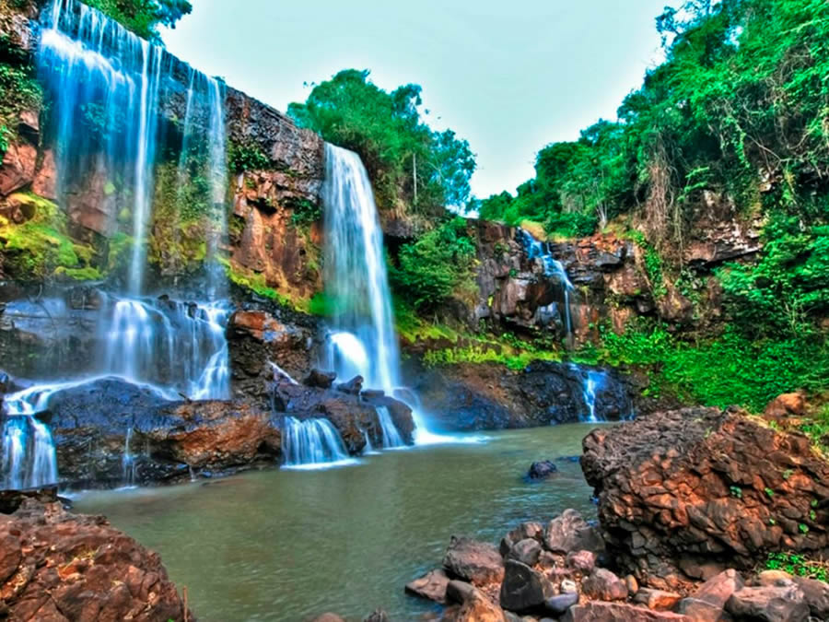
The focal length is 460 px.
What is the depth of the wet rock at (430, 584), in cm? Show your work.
Opposite edges: (404, 586), (447, 586)
Physical size ~ 32.8 cm
Apparent size = 447 - 404 = 43 px
Distance = focal length * physical size / apparent size = 460 * 32.8 / 43 = 350.9 cm
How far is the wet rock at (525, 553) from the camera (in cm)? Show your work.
Opposite edges: (511, 545), (540, 556)
Physical size ~ 25.0 cm
Apparent size = sqrt((540 - 511)**2 + (556 - 545)**2) = 31 px
Distance = focal length * physical size / apparent size = 460 * 25.0 / 31 = 371.0 cm
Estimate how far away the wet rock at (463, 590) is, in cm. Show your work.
Opposite edges: (446, 591), (476, 591)
Physical size ~ 21.6 cm
Apparent size = 476 - 446 = 30 px
Distance = focal length * physical size / apparent size = 460 * 21.6 / 30 = 331.2 cm
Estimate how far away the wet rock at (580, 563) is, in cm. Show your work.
Opposite edges: (567, 562), (595, 562)
Physical size ~ 21.9 cm
Apparent size = 595 - 567 = 28 px
Distance = focal length * physical size / apparent size = 460 * 21.9 / 28 = 359.8 cm
